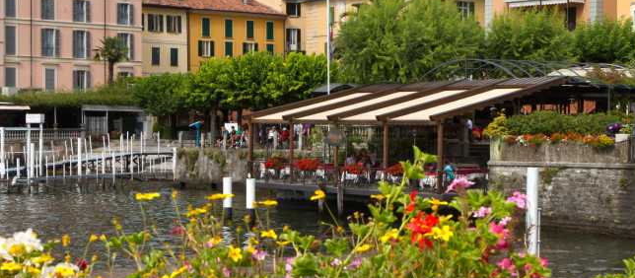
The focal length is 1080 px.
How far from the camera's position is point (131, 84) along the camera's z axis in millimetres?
63907

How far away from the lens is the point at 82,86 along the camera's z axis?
222ft

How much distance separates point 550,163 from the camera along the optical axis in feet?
87.4

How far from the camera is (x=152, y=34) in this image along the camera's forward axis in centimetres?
7222

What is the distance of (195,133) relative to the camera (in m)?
56.1

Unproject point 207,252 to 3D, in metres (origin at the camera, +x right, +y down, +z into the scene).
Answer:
(-0.55, 0.57, 5.41)

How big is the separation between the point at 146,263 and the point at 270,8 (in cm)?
7123

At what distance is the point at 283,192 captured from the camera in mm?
34592

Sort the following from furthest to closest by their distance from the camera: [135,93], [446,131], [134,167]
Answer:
[135,93] → [134,167] → [446,131]

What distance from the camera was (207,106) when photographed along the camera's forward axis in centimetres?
5703

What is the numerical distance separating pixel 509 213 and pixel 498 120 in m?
22.4

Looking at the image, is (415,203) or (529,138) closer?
(415,203)

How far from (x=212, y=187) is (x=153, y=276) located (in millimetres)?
36186

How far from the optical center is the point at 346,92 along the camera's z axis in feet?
117

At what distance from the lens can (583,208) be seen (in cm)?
2581

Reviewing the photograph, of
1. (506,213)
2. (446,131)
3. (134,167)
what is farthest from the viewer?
(134,167)

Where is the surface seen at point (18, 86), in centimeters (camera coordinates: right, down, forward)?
(-1785, -315, 6466)

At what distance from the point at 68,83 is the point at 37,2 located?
5.25 m

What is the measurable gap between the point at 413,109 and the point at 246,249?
861 inches

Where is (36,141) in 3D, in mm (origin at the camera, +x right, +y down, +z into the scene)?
(-14149, 125, 54658)

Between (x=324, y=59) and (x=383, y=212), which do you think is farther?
(x=324, y=59)

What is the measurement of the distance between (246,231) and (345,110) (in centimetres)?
525

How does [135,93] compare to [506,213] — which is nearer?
[506,213]
